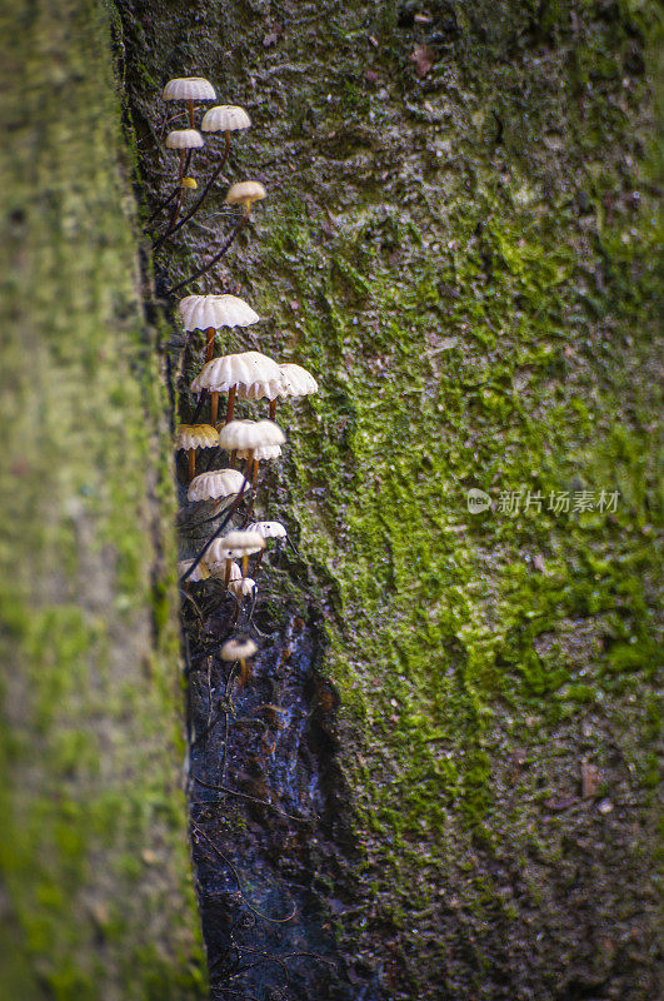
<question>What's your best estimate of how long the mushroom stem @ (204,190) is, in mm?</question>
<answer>19mm.</answer>
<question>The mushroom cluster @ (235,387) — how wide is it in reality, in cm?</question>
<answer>1.8cm.</answer>
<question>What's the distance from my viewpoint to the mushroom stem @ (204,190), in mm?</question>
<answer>115mm.</answer>
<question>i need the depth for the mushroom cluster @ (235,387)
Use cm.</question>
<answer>10.1cm.</answer>
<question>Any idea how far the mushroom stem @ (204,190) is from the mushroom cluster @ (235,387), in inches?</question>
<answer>1.5in.</answer>
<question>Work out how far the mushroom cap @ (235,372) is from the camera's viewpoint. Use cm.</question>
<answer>9.6cm.</answer>
